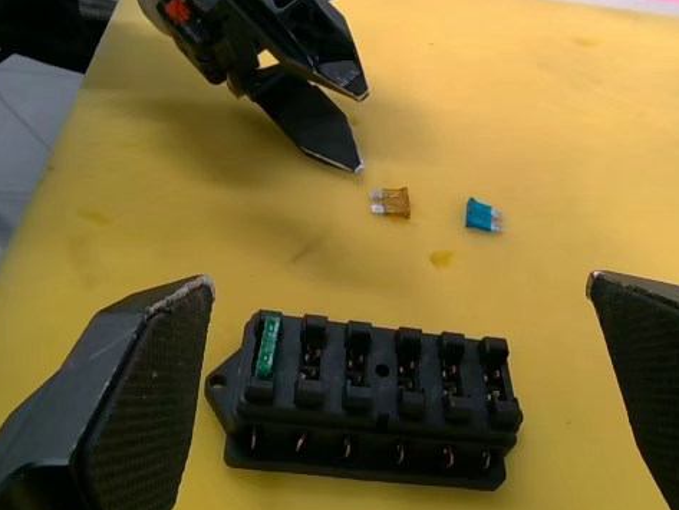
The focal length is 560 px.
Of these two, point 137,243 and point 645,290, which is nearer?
point 645,290

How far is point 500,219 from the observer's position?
0.933ft

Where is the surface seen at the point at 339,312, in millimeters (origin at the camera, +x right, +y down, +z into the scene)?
(0, 24, 232)

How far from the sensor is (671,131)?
369mm

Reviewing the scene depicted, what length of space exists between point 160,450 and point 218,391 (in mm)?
119

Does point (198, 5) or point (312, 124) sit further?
point (312, 124)

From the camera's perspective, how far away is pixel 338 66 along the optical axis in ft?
0.72

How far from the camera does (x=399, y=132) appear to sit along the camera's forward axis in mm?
319

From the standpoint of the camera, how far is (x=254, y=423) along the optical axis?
0.571 ft

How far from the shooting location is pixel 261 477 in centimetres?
18.5

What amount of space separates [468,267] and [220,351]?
0.12m

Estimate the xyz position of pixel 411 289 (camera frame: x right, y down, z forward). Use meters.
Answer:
(0.031, 0.015, 0.245)

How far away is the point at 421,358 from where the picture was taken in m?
0.19

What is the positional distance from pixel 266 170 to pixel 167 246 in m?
0.07

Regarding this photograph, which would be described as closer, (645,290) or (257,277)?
(645,290)

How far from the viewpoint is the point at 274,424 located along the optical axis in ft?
0.57

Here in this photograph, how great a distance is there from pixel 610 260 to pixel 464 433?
0.15 meters

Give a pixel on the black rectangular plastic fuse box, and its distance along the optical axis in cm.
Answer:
(373, 397), 17.2 cm
